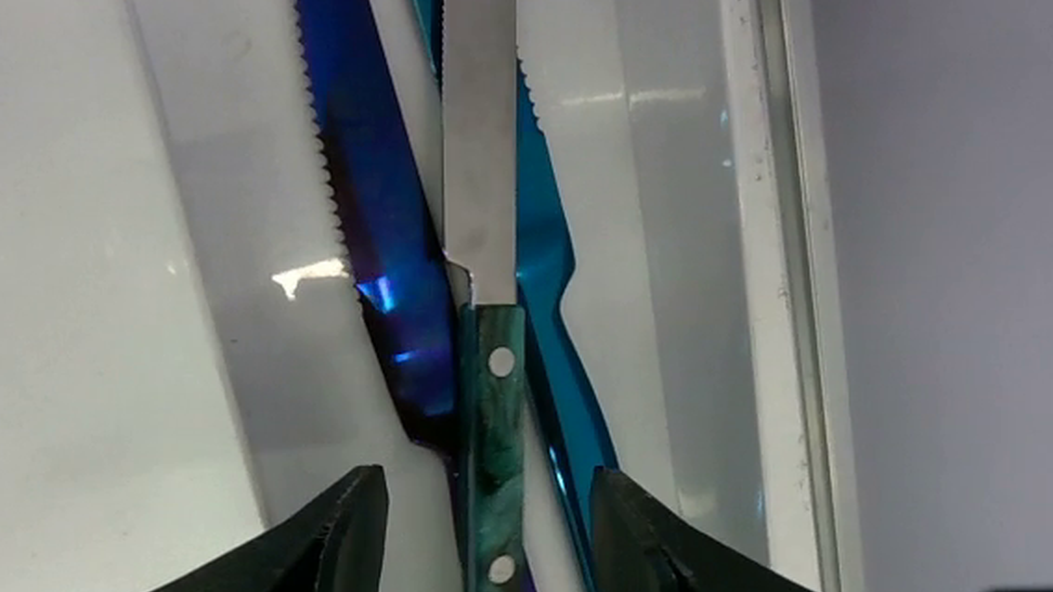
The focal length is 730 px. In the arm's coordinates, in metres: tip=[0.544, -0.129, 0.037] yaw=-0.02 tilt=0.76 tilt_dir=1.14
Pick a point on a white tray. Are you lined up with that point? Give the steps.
White tray: at (177, 162)
Where the gripper would land if lowered vertically: (465, 467)
Error right in the picture ≈ -0.055 m
Error up in the picture ≈ 0.064 m
Picture right, in the arm's axes = (cos(yaw), sin(yaw)) = (cos(-0.02), sin(-0.02)) = (1.000, -0.020)
Picture up, in the arm's axes = (-sin(yaw), cos(yaw)) = (0.020, 1.000)
Move = error right × picture right + error up × picture up = -0.055 × (1.000, -0.020) + 0.064 × (0.020, 1.000) = (-0.054, 0.065) m
Target = tip + move = (0.544, -0.129) + (-0.054, 0.065) = (0.490, -0.064) m
Length of the move = √((-0.054)² + 0.065²) = 0.085 m
Lined up (within 0.02 m)? 0.085 ≥ 0.02, so no
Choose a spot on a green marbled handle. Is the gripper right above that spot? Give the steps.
Green marbled handle: at (494, 572)
Where the gripper would land if lowered vertically: (465, 467)
Error right in the picture ≈ 0.005 m
Error up in the picture ≈ -0.024 m
Picture right, in the arm's axes = (cos(yaw), sin(yaw)) = (cos(-0.02), sin(-0.02)) = (1.000, -0.020)
Picture up, in the arm's axes = (-sin(yaw), cos(yaw)) = (0.020, 1.000)
Move = error right × picture right + error up × picture up = 0.005 × (1.000, -0.020) + (-0.024) × (0.020, 1.000) = (0.005, -0.024) m
Target = tip + move = (0.544, -0.129) + (0.005, -0.024) = (0.549, -0.153) m
Length of the move = √(0.005² + (-0.024)²) = 0.025 m
Lined up (within 0.02 m)? 0.025 ≥ 0.02, so no
